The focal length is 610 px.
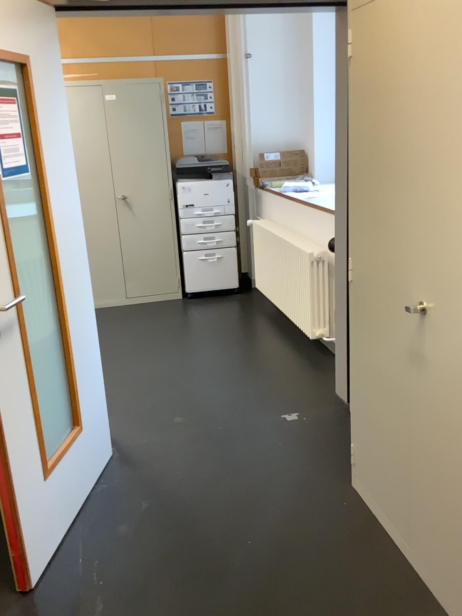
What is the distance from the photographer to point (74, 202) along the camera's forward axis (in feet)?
8.61

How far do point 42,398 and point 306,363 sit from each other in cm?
208

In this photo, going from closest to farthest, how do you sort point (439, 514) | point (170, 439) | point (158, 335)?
point (439, 514) → point (170, 439) → point (158, 335)

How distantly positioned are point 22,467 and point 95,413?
2.08ft

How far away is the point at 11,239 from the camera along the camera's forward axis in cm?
202

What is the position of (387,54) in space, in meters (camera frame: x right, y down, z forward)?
(0.47, -0.77, 1.85)

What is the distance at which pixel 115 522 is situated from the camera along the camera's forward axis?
247cm

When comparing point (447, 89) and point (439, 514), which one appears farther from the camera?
point (439, 514)

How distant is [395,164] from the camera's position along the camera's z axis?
1.89 m

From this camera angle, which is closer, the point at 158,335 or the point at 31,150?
the point at 31,150

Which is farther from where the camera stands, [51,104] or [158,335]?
[158,335]

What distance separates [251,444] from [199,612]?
109 cm

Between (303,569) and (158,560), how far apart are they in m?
0.52

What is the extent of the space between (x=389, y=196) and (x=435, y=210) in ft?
0.98

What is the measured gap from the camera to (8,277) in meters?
1.96

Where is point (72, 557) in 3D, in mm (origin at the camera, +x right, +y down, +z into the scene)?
(-588, 924, 2291)

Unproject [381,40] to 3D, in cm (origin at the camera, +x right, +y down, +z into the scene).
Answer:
(46, -82, 187)

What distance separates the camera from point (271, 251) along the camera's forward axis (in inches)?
185

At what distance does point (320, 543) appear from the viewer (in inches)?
89.6

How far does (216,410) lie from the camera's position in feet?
11.2

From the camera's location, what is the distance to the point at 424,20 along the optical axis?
1610 mm

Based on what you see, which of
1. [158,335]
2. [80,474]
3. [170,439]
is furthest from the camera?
[158,335]

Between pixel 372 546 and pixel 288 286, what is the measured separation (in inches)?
95.2
